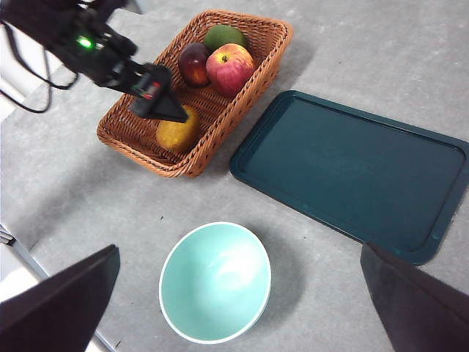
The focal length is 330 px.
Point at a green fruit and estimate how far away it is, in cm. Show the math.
Position in the image: (225, 35)
Edges: (204, 40), (242, 34)
Apparent size = √((242 - 204)² + (40 - 34)²) = 38 px
True size ≈ 6.2 cm
Distance from the camera = focal length · true size / apparent size = 330 · 6.2 / 38 = 53.8 cm
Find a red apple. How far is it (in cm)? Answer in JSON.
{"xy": [229, 67], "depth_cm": 46.1}
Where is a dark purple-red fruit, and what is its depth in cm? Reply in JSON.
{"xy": [194, 64], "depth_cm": 50.7}
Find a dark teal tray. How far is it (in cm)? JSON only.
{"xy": [359, 172], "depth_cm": 40.2}
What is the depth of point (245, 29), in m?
0.535
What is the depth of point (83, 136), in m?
0.596
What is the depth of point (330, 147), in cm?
43.2
